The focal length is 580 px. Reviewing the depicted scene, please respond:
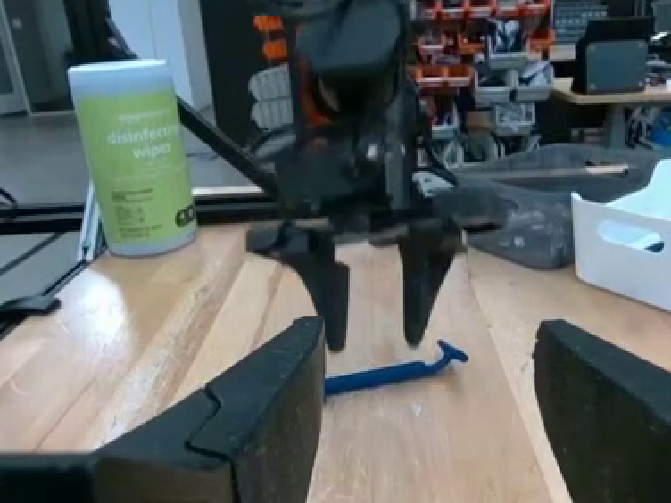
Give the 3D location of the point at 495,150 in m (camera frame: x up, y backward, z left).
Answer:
(0.436, -2.462, -0.692)

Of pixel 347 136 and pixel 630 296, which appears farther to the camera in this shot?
pixel 630 296

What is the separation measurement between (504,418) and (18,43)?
5.791 metres

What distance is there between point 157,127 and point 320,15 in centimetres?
34.8

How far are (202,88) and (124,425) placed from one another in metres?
4.472

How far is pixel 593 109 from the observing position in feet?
8.510

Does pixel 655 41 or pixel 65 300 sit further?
pixel 655 41

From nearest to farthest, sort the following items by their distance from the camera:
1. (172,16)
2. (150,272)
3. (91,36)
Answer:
(150,272) → (91,36) → (172,16)

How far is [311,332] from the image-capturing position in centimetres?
9.9

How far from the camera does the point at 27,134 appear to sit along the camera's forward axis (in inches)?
193.30

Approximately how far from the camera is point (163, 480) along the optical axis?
0.155 feet

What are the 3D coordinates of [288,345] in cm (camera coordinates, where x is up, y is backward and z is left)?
(-1.5, -9.2, 0.7)

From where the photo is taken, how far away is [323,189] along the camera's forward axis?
0.355 meters

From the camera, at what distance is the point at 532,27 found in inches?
91.02

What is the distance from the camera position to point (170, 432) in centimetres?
6.6

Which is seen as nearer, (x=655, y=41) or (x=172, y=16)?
(x=655, y=41)

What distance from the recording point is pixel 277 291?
564 millimetres

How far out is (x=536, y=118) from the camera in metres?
2.559

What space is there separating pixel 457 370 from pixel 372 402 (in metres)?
0.070

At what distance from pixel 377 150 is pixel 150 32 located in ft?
15.044

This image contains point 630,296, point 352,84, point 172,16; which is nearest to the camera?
point 352,84

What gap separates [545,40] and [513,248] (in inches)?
81.44

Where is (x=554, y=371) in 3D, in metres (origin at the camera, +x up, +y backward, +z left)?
(-0.019, -0.092, -0.035)
